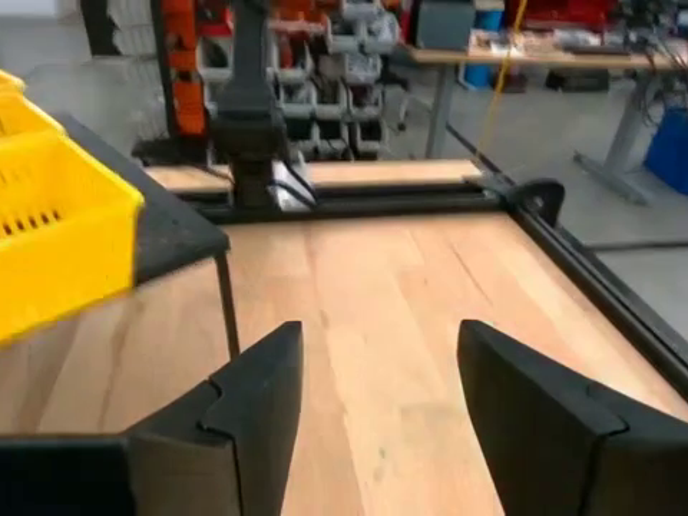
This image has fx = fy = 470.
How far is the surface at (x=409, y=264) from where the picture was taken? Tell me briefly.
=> The range from the camera to the surface at (x=409, y=264) is 21.9 in.
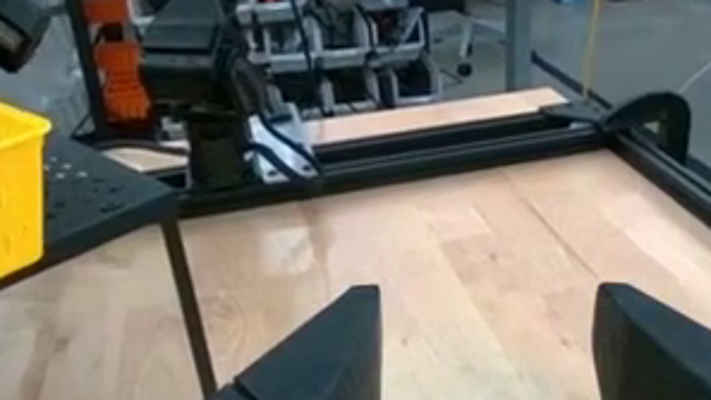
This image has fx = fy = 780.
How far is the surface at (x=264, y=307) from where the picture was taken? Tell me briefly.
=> The range from the camera to the surface at (x=264, y=307) is 21.6 in.
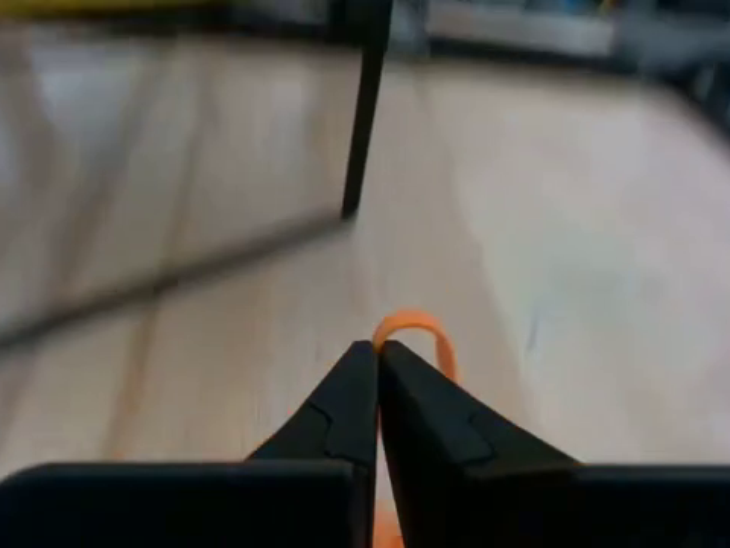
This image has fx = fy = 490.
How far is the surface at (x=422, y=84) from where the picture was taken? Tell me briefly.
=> The range from the camera to the surface at (x=422, y=84) is 19.7 in.
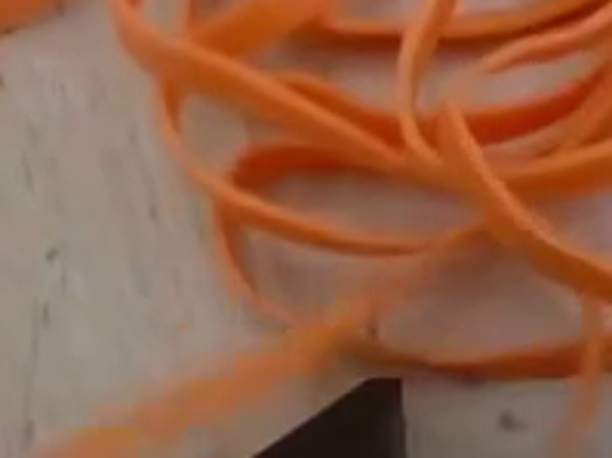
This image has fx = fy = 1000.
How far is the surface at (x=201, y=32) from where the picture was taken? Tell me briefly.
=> The range from the camera to the surface at (x=201, y=32) is 4.8 in.
